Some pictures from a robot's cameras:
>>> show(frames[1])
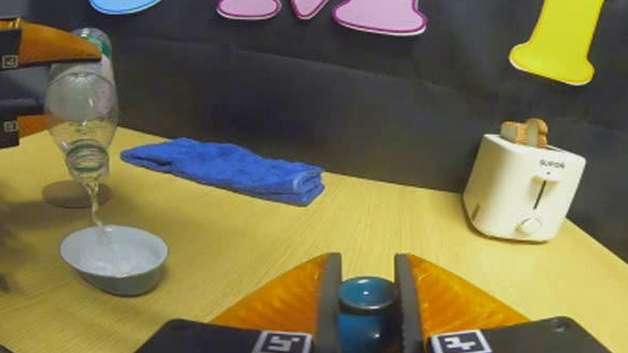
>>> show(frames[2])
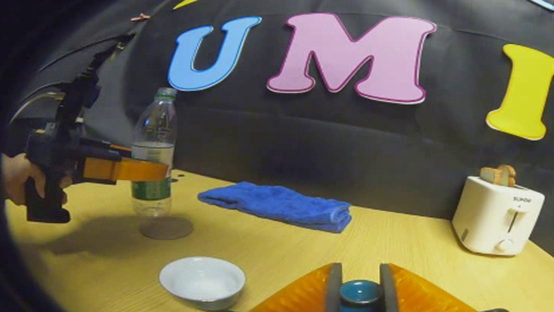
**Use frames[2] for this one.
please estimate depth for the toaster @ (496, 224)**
It's about 26.5cm away.

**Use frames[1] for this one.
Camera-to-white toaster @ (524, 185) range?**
Looks like 37.6cm.

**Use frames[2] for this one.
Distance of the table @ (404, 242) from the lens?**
About 39.5cm from the camera.

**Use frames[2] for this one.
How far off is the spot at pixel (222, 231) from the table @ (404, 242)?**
About 35.9cm apart.

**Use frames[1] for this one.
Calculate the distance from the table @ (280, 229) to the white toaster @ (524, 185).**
It comes to 32.6cm.

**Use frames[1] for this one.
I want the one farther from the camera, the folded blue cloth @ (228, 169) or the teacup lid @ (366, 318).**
The more distant is the folded blue cloth.

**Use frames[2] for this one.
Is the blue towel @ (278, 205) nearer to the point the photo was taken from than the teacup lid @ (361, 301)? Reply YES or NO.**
NO.

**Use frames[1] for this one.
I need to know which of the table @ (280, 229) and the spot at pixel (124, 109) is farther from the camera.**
The spot at pixel (124, 109), it's more distant.

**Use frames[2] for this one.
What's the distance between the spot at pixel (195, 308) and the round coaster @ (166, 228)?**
About 24.5cm apart.

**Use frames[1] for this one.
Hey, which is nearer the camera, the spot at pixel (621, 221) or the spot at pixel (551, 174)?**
The spot at pixel (551, 174) sits closer.

